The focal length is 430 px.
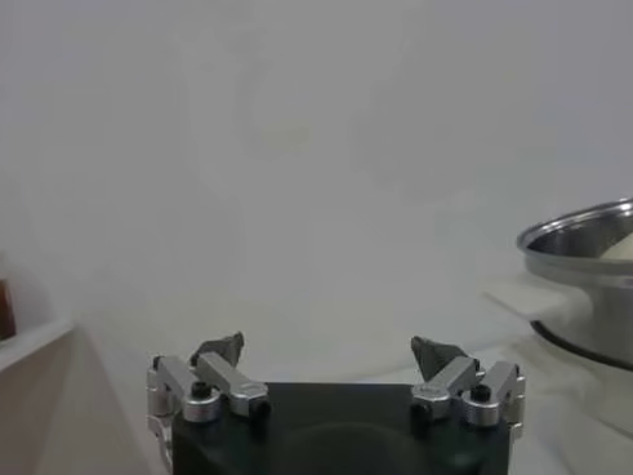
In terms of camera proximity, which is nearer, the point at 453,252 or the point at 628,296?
the point at 628,296

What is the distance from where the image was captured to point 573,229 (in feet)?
1.46

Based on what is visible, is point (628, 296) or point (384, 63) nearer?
point (628, 296)

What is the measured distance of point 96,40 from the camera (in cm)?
61.0

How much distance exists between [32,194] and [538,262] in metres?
0.68

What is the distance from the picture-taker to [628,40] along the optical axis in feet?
2.07

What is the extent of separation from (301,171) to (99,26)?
357 millimetres

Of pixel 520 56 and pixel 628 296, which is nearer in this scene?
pixel 628 296

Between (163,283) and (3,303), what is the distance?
0.22 m

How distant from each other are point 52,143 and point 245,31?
33.4cm

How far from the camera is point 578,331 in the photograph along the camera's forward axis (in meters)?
0.30

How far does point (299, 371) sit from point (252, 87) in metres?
0.45

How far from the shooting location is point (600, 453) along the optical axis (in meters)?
0.33

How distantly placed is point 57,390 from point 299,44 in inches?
26.30

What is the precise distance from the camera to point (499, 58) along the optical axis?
0.63 m

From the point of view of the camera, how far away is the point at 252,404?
142 mm

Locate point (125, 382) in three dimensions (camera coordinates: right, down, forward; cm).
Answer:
(-31.1, 23.6, 68.3)

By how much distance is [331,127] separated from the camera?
63.5 centimetres

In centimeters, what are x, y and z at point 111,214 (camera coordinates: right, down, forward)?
(-31.4, -3.4, 64.3)

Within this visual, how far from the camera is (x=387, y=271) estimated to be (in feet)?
2.18

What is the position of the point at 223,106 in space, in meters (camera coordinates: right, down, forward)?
(-0.138, -0.193, 0.627)
